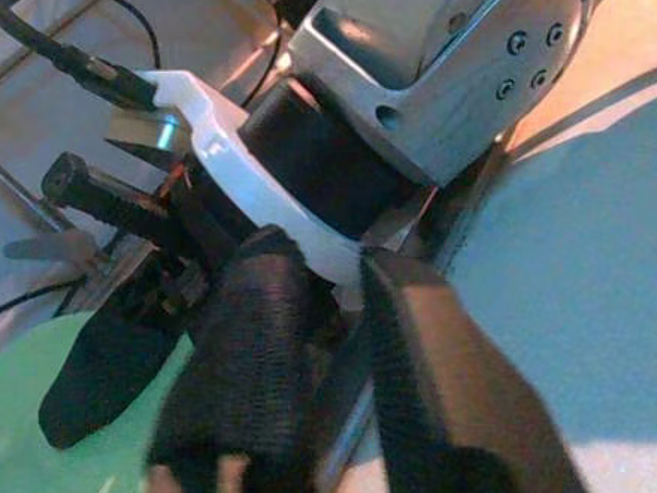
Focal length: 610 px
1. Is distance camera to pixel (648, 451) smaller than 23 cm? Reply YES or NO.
YES
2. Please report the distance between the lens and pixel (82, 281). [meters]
About 0.538 m
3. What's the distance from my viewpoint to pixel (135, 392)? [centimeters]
About 19.4 cm
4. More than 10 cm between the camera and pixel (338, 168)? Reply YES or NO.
YES
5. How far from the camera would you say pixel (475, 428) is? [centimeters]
About 6.4 cm
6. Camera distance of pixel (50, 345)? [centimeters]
About 25.1 cm
